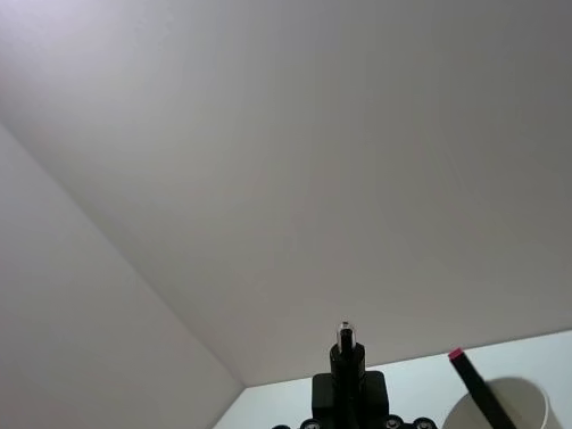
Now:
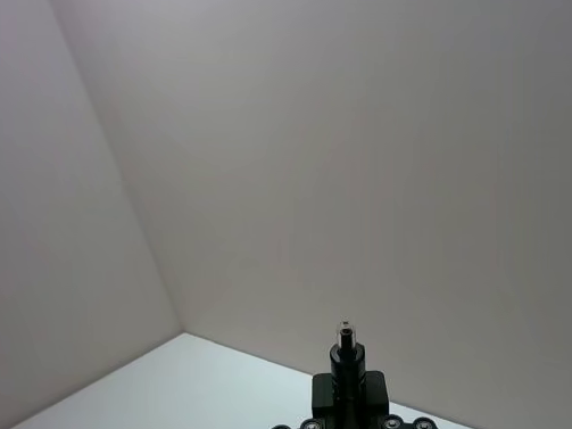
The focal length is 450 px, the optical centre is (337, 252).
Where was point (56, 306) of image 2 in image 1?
[127, 407]
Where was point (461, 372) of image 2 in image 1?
[486, 297]
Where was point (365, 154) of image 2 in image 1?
[331, 154]
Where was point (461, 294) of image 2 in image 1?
[454, 229]
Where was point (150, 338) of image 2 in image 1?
[218, 406]
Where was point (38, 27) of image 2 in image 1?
[28, 179]
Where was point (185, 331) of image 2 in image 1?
[247, 386]
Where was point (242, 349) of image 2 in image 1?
[301, 378]
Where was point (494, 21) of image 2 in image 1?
[379, 9]
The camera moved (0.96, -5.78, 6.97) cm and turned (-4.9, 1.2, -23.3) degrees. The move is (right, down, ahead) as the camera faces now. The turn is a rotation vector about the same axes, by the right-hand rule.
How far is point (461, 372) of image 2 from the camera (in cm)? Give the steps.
Match in image 1: (486, 297)
Lens distortion: small
Without the rotation = (486, 297) rotated by (4.9, -1.2, 23.3) degrees = (453, 312)
Parallax in y = 312 - 372 = -60 px
Pixels from centre = 312 - 252 = 60 px
Depth = (focal length · move down - pixels from centre · move ahead) / parallax = (450 · (-5.78) - 60 · 6.97) / (-60) = (-2601 - 418.2) / (-60) = -3019.2 / (-60) = 50.3 cm
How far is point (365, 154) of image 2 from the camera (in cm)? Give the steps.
Match in image 1: (331, 154)
Lens distortion: small
Without the rotation = (331, 154) rotated by (4.9, -1.2, 23.3) degrees = (370, 118)
Parallax in y = 118 - 154 = -36 px
Pixels from centre = 118 - 252 = -134 px
Depth = (focal length · move down - pixels from centre · move ahead) / parallax = (450 · (-5.78) - (-134) · 6.97) / (-36) = (-2601 - (-933.98)) / (-36) = -1667.02 / (-36) = 46.3 cm
